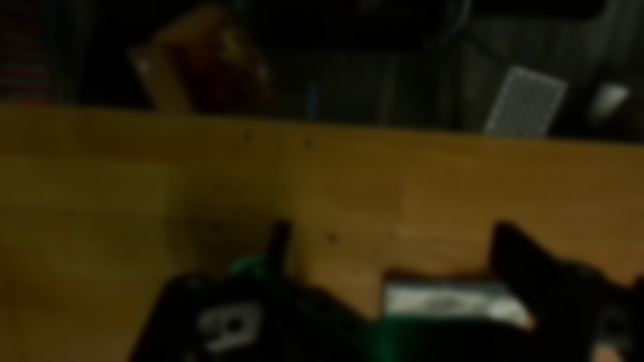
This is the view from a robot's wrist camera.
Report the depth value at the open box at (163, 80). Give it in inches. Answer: 48.2 inches
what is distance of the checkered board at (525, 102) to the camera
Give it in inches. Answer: 52.0 inches
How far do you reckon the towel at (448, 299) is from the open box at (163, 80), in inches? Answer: 44.3 inches
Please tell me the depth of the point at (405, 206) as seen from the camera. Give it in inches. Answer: 18.9 inches
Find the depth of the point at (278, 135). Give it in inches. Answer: 18.4 inches
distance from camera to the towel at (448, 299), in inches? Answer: 19.6 inches
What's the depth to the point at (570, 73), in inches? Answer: 50.9 inches
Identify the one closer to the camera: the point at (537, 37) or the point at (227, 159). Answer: The point at (227, 159)
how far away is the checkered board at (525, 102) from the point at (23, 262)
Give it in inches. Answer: 57.3 inches
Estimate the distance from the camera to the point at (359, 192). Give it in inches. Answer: 18.8 inches
